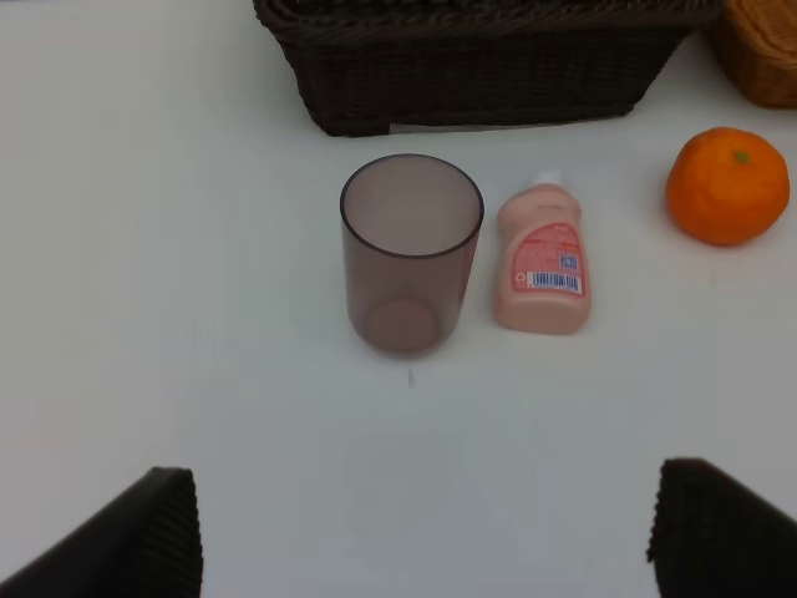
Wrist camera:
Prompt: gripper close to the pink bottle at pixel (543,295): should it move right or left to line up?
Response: Right.

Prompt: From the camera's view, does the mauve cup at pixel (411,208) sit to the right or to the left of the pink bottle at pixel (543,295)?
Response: Left.

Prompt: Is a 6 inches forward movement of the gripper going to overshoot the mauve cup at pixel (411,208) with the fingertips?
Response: No.

